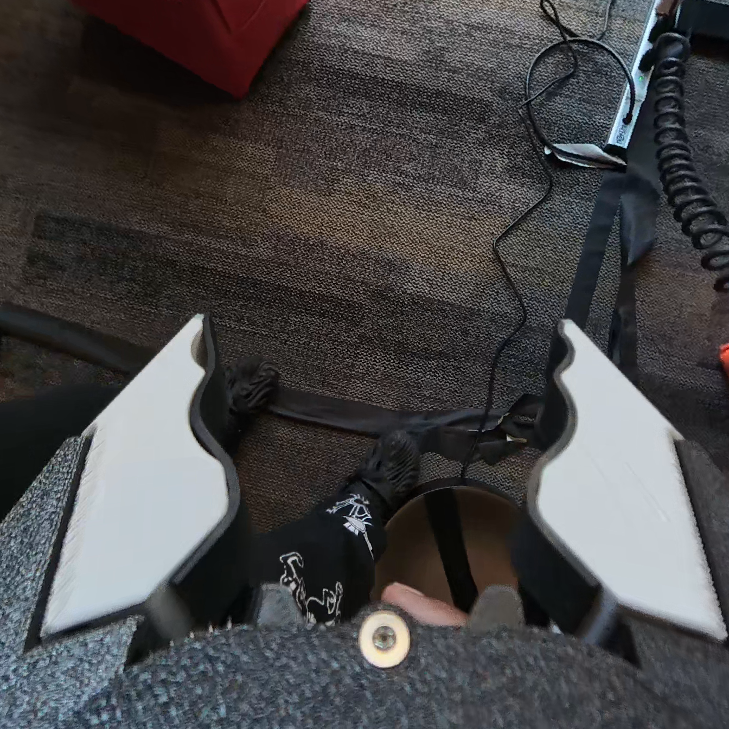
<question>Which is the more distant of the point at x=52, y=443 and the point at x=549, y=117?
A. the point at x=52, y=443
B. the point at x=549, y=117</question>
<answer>B</answer>
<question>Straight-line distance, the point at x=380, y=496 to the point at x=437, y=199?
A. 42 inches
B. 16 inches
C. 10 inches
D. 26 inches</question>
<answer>D</answer>
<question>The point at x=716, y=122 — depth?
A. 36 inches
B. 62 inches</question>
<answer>A</answer>
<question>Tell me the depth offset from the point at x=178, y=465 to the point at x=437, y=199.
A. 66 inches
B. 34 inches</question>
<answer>B</answer>
